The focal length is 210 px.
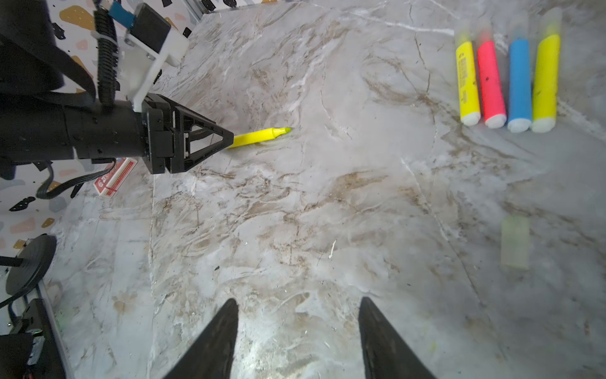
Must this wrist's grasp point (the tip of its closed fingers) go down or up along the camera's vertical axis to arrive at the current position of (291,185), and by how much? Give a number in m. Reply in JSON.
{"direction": "up", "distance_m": 0.053}

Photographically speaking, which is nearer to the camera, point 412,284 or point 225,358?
point 225,358

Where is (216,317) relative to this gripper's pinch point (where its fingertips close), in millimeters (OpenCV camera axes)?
(-30, -4, -13)

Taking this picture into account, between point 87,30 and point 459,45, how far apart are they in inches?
29.57

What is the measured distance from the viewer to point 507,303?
0.16 m

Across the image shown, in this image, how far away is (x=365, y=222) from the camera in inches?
8.67

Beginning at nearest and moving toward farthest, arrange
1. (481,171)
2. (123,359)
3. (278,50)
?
(481,171)
(123,359)
(278,50)

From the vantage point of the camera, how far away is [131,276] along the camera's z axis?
1.069 ft

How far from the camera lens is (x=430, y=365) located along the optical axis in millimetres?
161

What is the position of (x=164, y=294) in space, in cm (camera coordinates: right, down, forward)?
(-18.0, 13.6, 28.7)

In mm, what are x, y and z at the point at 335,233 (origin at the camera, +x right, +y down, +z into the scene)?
(39, 47, 228)

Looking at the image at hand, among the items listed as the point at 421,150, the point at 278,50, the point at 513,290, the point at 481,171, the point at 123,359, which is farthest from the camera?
the point at 278,50

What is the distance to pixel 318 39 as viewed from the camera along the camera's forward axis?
0.37 metres

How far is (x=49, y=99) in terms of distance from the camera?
18.2 cm

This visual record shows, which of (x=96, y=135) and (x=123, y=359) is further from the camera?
(x=123, y=359)

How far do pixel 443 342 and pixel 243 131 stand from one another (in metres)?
0.34

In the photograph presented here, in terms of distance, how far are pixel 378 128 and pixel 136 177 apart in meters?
0.46

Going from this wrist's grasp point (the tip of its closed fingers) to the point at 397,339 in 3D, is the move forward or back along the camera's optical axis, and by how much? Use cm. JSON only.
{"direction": "back", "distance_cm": 2.4}

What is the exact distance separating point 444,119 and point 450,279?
153 millimetres

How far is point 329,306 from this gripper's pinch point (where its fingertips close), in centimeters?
12.7

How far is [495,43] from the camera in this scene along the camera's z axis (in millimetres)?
240

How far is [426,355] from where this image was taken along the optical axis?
6.47 inches

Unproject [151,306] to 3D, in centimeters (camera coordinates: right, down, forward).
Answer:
(-19.9, 15.1, 28.9)

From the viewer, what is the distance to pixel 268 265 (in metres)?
0.24

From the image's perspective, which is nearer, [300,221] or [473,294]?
[473,294]

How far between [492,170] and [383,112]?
4.84 inches

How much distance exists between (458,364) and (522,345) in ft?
0.14
